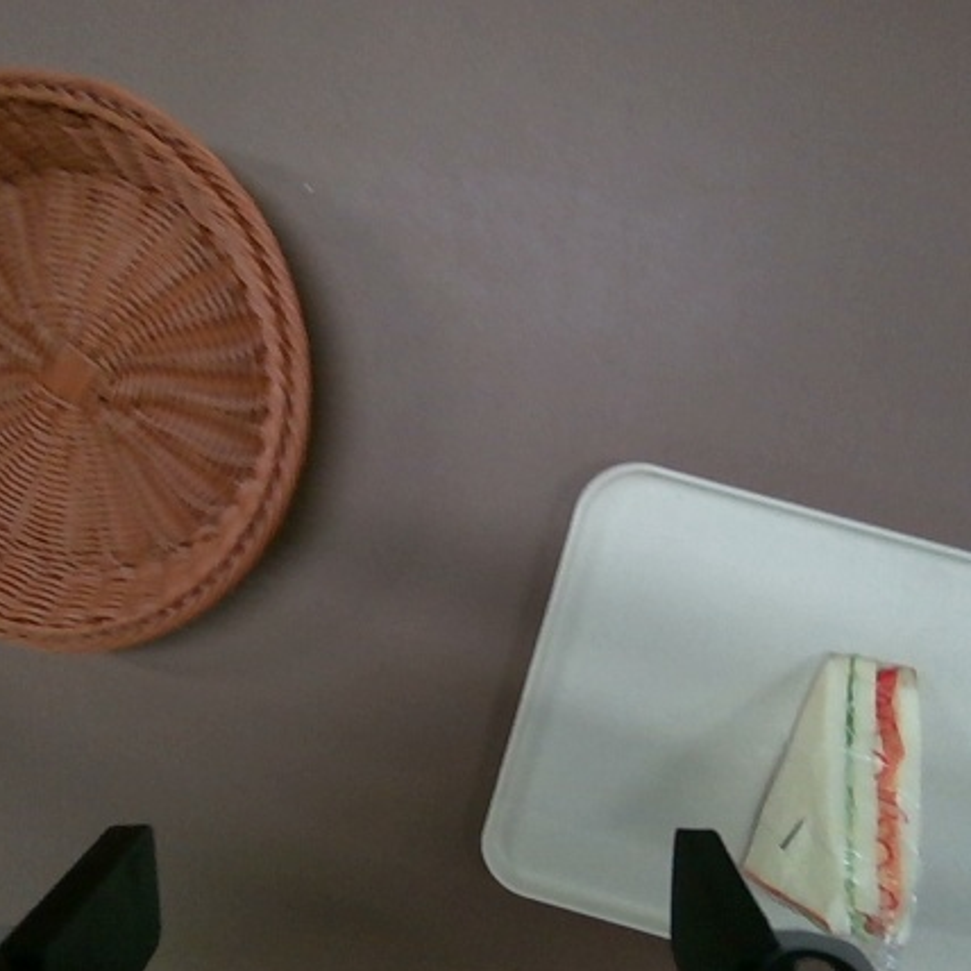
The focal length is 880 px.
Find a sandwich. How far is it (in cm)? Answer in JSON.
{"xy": [847, 795], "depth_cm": 43.5}
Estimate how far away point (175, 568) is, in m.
0.487
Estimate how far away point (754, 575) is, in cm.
47.8
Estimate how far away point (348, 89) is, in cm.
45.7
